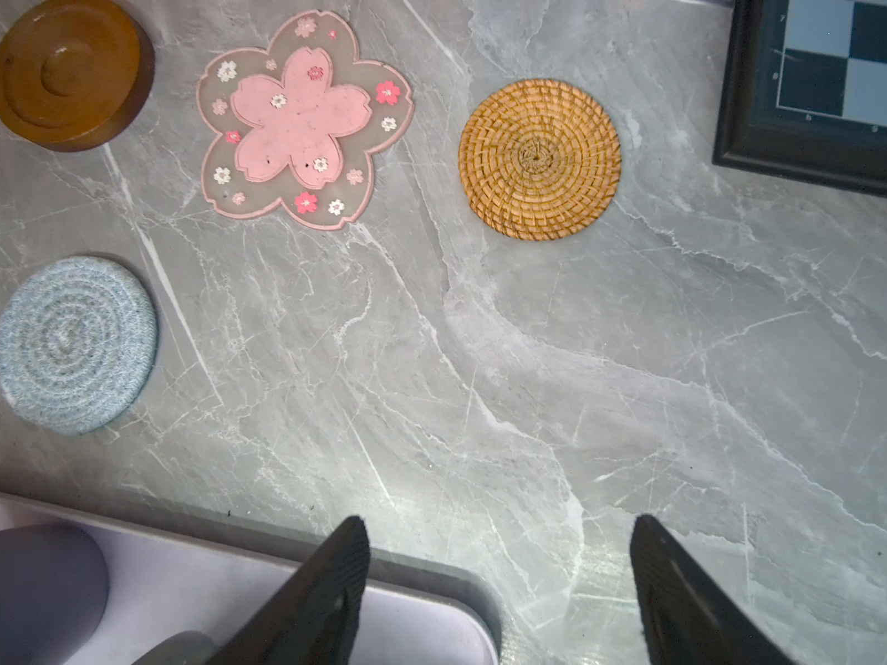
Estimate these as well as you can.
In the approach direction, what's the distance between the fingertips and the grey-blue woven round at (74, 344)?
15.2 centimeters
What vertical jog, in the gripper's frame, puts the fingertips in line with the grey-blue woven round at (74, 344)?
down: 3.4 centimeters
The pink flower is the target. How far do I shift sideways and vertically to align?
left: 13.2 centimeters, up: 8.9 centimeters
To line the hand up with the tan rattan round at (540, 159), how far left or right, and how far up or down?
right: 3.0 centimeters, up: 6.6 centimeters
